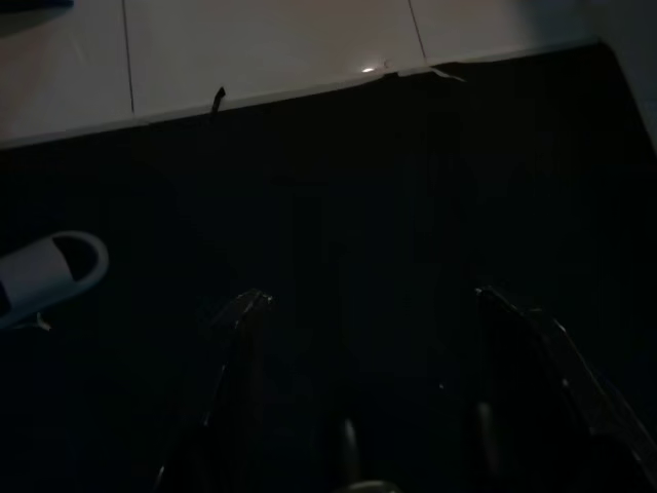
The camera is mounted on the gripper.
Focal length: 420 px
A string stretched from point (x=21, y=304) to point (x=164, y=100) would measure 396 mm.
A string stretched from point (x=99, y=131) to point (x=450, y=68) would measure 638 mm.
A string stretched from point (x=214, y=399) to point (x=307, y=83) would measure 755 mm.
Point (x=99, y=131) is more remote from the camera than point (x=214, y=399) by 633 mm.
